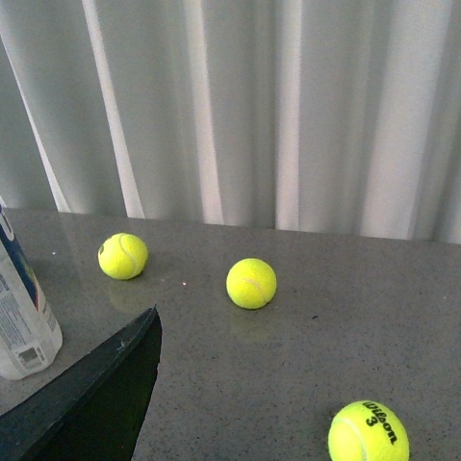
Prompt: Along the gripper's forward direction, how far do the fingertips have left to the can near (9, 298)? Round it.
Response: Roughly 21 centimetres ahead of the tips.

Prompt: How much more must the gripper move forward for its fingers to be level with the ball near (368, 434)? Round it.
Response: 11 centimetres along the approach axis.

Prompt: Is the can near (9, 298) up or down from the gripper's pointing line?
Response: Move down.

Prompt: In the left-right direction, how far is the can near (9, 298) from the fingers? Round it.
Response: Roughly 27 centimetres to the left.

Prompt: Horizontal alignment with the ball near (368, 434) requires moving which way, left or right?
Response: My answer: right.

